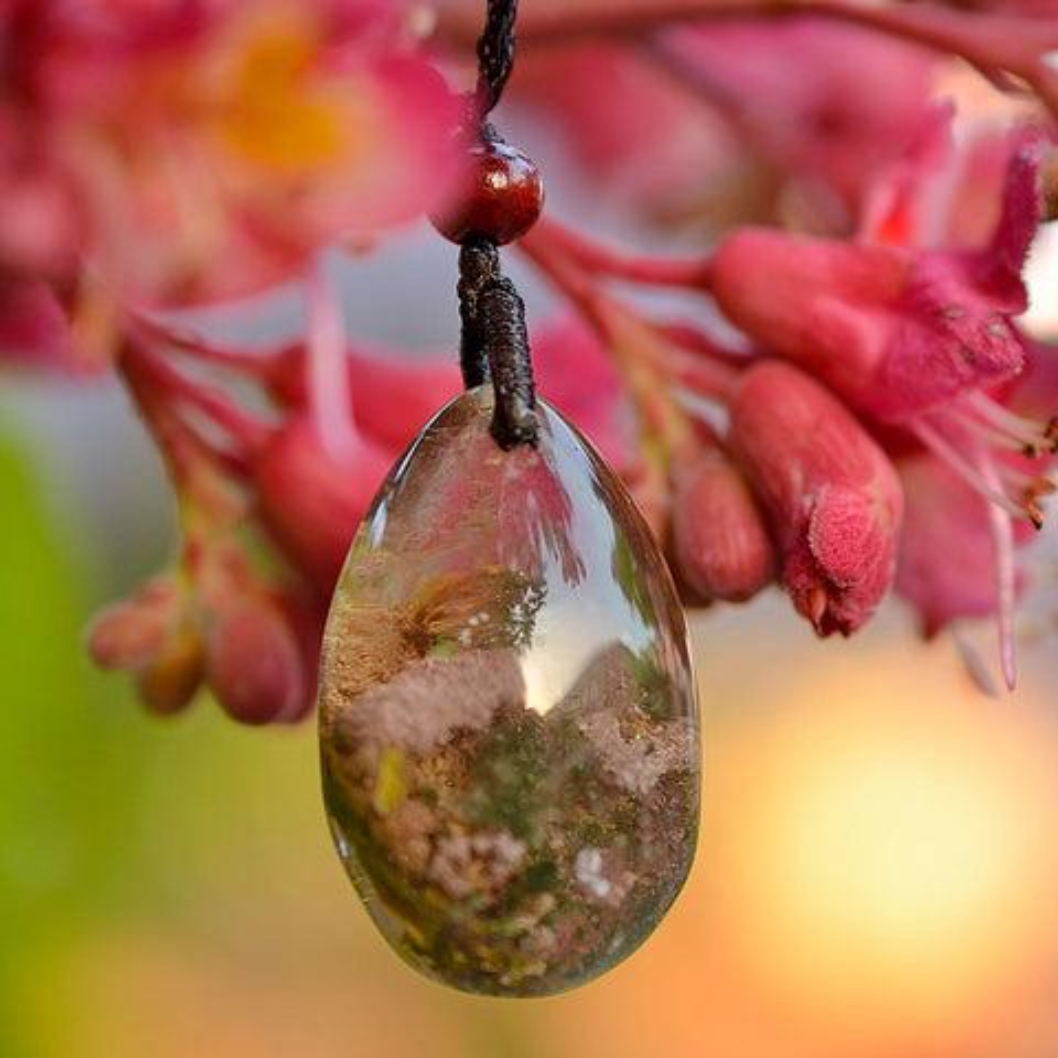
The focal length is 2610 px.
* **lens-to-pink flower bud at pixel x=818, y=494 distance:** 6 in
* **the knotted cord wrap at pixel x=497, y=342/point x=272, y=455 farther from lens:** Point x=272, y=455
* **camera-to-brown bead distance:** 6 in
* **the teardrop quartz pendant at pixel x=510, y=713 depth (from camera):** 6 in
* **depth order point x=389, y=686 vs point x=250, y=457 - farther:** Point x=250, y=457
